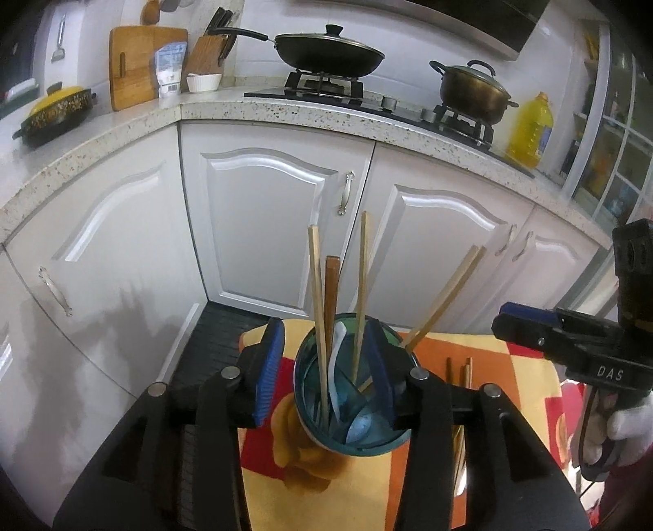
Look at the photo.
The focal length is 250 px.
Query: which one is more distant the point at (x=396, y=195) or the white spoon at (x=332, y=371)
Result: the point at (x=396, y=195)
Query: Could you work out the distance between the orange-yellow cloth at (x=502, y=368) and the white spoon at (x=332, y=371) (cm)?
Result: 35.6 cm
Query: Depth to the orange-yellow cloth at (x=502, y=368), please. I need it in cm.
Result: 34.6 cm
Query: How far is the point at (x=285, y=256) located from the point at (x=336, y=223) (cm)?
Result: 17.9 cm
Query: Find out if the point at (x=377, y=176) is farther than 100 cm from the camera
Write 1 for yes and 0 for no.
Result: 0
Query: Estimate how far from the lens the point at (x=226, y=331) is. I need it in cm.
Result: 85.4 cm
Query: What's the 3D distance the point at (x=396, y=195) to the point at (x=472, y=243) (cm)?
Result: 25.2 cm
